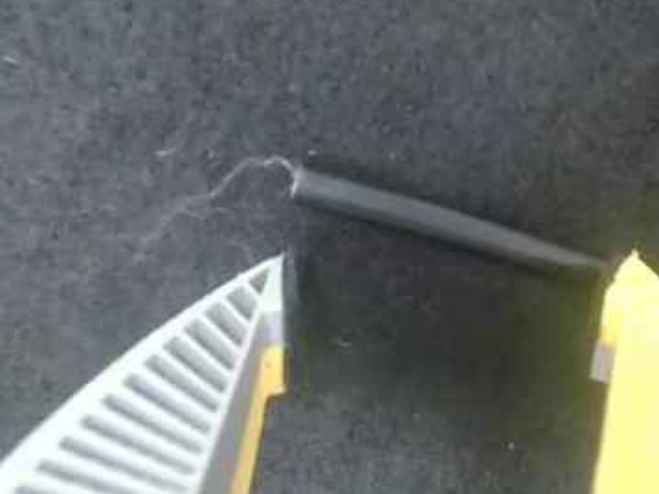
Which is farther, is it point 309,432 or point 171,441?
point 309,432

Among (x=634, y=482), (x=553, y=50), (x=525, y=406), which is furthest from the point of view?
(x=525, y=406)

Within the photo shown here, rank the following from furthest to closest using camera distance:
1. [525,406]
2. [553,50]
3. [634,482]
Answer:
[525,406], [553,50], [634,482]

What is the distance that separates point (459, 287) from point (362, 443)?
1.17 inches

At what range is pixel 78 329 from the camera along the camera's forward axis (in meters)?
0.126

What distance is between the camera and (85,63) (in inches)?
4.38

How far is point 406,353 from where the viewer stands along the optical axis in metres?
0.127

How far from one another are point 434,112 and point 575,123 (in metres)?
0.020

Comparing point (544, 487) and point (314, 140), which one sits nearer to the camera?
point (314, 140)

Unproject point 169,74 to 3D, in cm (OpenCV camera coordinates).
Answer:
(-2.1, -2.3, 11.2)

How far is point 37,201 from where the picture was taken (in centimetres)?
11.9

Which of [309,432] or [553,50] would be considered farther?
[309,432]

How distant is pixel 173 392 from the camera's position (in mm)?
94

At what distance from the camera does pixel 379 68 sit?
0.111 metres

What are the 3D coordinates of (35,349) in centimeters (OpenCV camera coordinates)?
(-4.3, 1.5, 12.8)

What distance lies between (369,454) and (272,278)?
37 mm

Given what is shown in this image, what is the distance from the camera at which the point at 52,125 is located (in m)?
0.115

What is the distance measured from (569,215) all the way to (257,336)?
0.158 feet

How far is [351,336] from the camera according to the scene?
12.6 cm

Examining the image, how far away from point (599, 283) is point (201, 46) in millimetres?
66

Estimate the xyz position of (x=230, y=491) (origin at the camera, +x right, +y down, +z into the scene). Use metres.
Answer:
(-0.010, 0.025, 0.090)

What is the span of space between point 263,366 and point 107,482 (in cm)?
2.6

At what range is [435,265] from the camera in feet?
0.399
